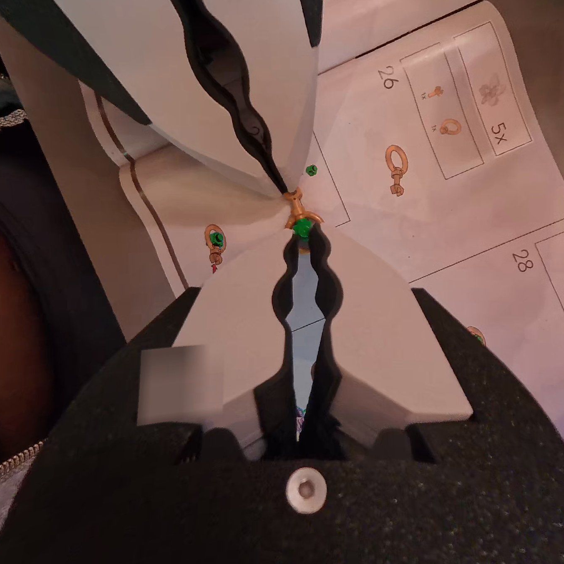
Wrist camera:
The spot at pixel [40, 216] appears at a camera distance of 8 in.
The camera sees the spot at pixel [125, 87] at a depth of 4 in.
Taking depth into account, the spot at pixel [367, 386] and the spot at pixel [40, 216] are 9 in apart.
As far as I can tell, the spot at pixel [330, 451] is 6 in from the camera.
Depth comparison of the spot at pixel [257, 251] and the spot at pixel [367, 386]: the farther is the spot at pixel [257, 251].
Of the spot at pixel [511, 143] and the spot at pixel [96, 385], the shallower in depth is the spot at pixel [96, 385].
